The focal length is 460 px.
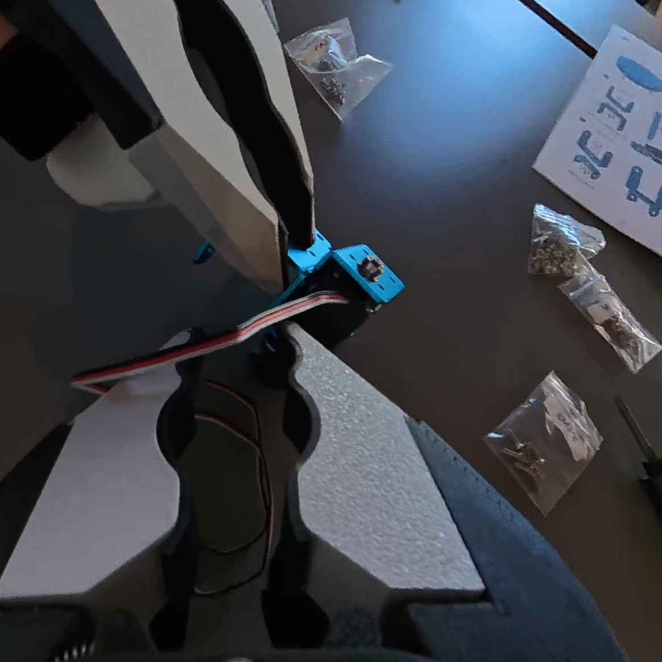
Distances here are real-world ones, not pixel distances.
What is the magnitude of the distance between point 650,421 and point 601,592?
104 millimetres

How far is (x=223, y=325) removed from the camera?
0.185 metres

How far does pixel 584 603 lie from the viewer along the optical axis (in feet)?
0.220

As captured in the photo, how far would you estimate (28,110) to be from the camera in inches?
4.18

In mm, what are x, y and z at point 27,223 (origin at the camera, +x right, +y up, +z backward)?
(-121, 42, -165)

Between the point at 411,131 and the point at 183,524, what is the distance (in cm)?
28.8

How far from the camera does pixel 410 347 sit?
22.5 cm

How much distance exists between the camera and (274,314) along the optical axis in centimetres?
12.4

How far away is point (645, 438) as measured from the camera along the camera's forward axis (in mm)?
267

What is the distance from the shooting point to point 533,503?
21.5 centimetres

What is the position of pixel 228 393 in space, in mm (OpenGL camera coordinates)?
(-42, -25, -173)

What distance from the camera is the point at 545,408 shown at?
0.785 ft

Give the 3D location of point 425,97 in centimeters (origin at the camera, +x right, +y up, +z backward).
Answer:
(5.4, 14.8, -32.8)

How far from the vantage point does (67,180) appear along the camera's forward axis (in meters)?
0.132
